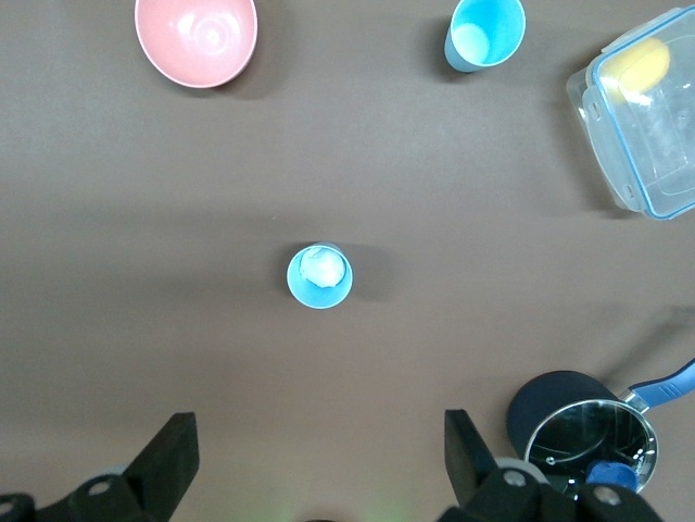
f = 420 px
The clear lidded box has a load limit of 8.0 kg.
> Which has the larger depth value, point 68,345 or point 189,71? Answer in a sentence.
The farther one is point 68,345.
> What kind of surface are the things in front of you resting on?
They are on a plain, smooth greyish-brown surface.
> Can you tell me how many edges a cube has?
A cube has twelve edges.
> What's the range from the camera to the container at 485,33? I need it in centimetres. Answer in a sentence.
That's 49.6 cm.
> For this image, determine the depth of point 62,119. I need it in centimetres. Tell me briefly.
53.3 cm from the camera.
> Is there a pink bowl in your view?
Yes, there is.
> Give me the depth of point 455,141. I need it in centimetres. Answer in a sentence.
Point 455,141 sits about 53.1 cm away.
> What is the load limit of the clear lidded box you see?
The clear lidded box has a load limit of 8.0 kg.
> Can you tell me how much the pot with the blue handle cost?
No, I can't tell its price.
